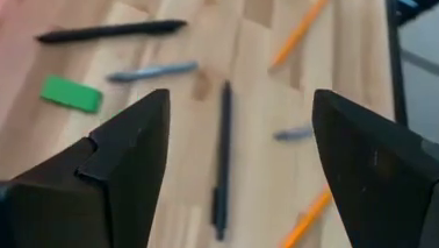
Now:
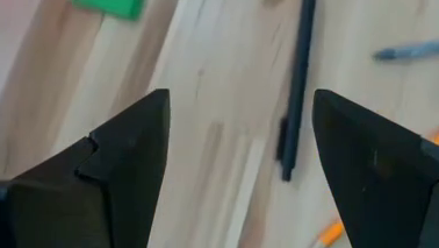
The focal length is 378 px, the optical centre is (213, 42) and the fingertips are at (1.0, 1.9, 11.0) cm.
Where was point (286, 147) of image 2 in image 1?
[218, 210]
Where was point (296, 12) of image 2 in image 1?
[217, 105]
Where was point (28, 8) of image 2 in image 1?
[3, 105]
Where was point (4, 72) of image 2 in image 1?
out of view
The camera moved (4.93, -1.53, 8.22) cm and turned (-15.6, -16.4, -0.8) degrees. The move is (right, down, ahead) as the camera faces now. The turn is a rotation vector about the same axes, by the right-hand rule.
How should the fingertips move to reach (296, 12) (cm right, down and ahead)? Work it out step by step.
Same point in image 1: (217, 105)
Lens distortion: small
Without the rotation = (217, 105) rotated by (15.6, 16.4, 0.8) degrees = (329, 2)
Parallax in x = 329 − 296 = 33 px
Pixels from centre = 329 − 213 = 116 px
Depth = (focal length × move right − pixels from centre × move ahead) / parallax = (378 × 4.93 − 116 × 8.22) / 33 = (1863.54 − 953.52) / 33 = 910.02 / 33 = 27.6 cm
Right of the camera = (x − centre x) × depth / focal length = (296 − 213) × 27.6 / 378 = 6.1 cm
Down from the camera = (y − centre y) × depth / focal length = (12 − 42) × 27.6 / 378 = -2.2 cm
From the fingertips = (right, down, depth) − fingertips = (6.1, -2.2, 27.6) − (1.0, 1.9, 11.0) = (5.1, -4.1, 16.6) cm
Between the fingers? no
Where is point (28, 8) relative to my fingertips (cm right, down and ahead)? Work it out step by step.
Same point in image 1: (3, 105)
Lens distortion: small
Without the rotation = (3, 105) rotated by (15.6, 16.4, 0.8) degrees = (129, -2)
Parallax in x = 129 − 28 = 101 px
Pixels from centre = 129 − 213 = -84 px
Depth = (focal length × move right − pixels from centre × move ahead) / parallax = (378 × 4.93 − (-84) × 8.22) / 101 = (1863.54 − (-690.48)) / 101 = 2554.02 / 101 = 25.3 cm
Right of the camera ≈ -12.5 cm
Down from the camera ≈ -2.3 cm
From the fingertips = (right, down, depth) − fingertips = (-12.5, -2.3, 25.3) − (1.0, 1.9, 11.0) = (-13.5, -4.2, 14.3) cm
Between the fingers? no
